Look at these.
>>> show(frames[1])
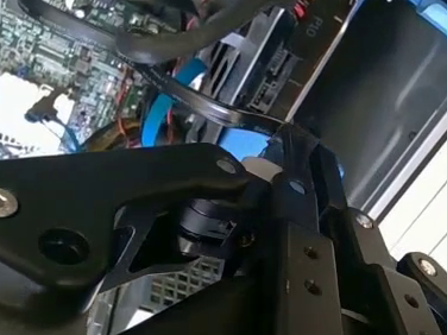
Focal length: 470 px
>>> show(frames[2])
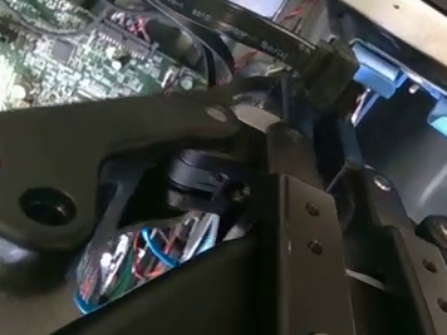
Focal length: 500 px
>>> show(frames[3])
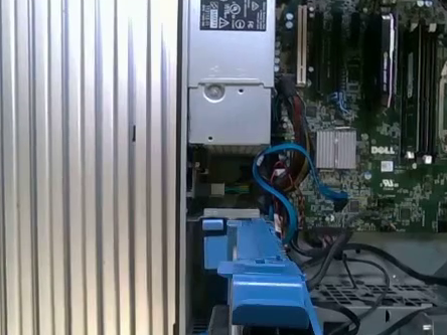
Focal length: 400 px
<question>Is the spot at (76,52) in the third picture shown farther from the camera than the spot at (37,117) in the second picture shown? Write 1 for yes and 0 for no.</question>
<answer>1</answer>
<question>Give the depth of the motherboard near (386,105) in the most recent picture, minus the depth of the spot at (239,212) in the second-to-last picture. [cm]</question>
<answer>27.6 cm</answer>
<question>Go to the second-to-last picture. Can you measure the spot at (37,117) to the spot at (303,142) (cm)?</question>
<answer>about 6.2 cm</answer>
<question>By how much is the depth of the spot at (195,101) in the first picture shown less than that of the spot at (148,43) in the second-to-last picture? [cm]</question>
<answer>13.5 cm</answer>
